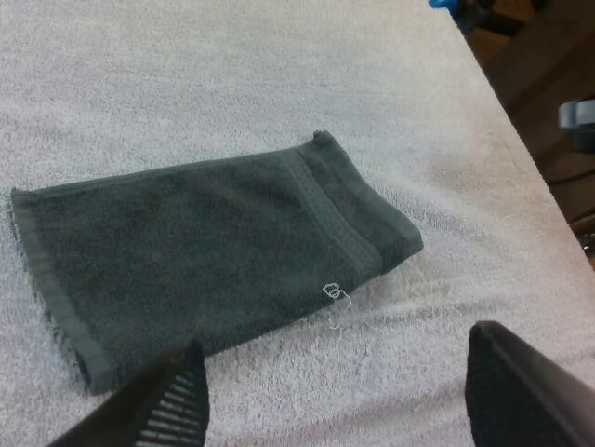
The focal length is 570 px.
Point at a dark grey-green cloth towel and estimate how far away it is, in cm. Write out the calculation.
Location: (218, 251)
Endpoints: (194, 164), (255, 337)
Apparent span = √((255 - 194)² + (337 - 164)²) = 183 px
Actual span ≈ 11.8 cm
Depth = focal length × actual span / apparent span = 570 × 11.8 / 183 = 36.8 cm
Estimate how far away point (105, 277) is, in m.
0.30
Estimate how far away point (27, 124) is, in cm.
32.7
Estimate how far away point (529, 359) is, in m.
0.09
